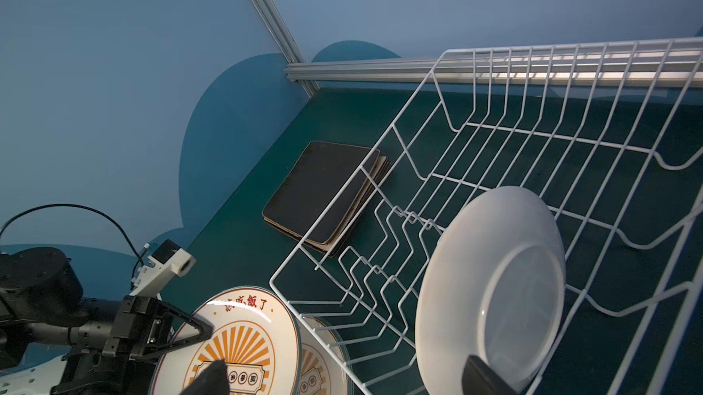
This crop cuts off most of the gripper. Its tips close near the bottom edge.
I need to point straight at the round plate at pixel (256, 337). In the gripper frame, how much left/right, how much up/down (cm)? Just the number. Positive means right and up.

(-10.1, -17.1)

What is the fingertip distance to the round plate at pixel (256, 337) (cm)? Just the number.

26.1

